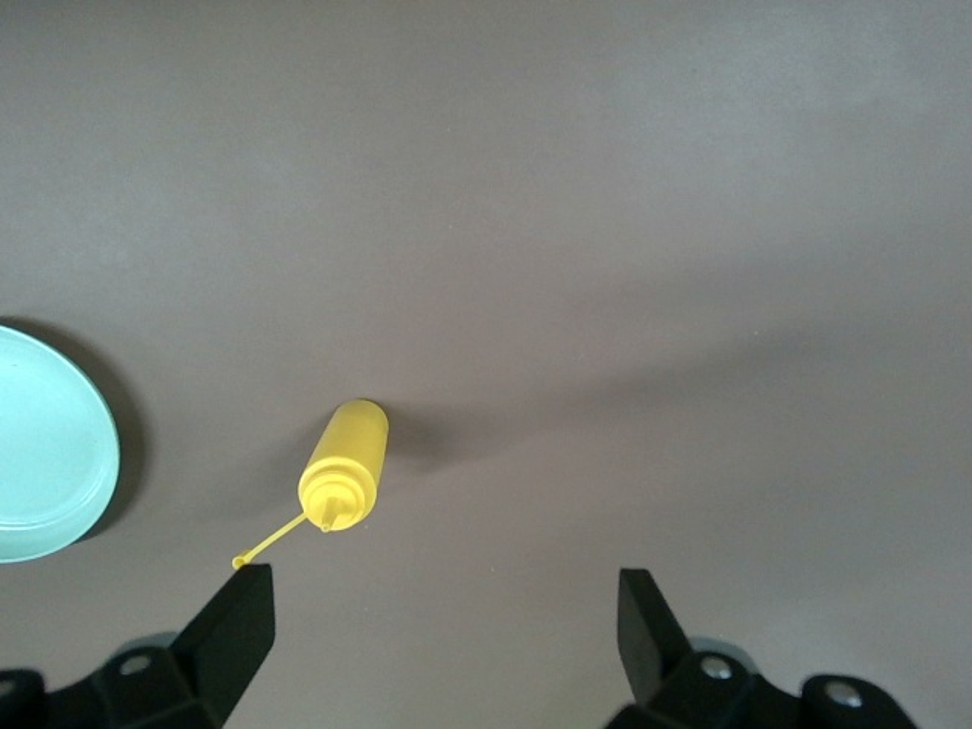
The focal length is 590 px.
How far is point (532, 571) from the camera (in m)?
0.540
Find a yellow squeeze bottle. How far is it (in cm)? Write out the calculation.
Location: (342, 474)
Edge pixels: (299, 482), (357, 521)
Size in the image = sqrt((357 - 299)**2 + (521 - 482)**2) = 70 px
Actual size ~ 4.5 cm
Depth = focal length * actual size / size in the image = 590 * 4.5 / 70 = 37.9 cm
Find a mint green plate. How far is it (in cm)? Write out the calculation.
Location: (58, 436)
Edge pixels: (59, 354), (59, 549)
Size in the image = 549 - 354 = 195 px
Actual size ~ 16.1 cm
Depth = focal length * actual size / size in the image = 590 * 16.1 / 195 = 48.7 cm
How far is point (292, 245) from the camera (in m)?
0.459
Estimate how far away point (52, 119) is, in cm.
42.6
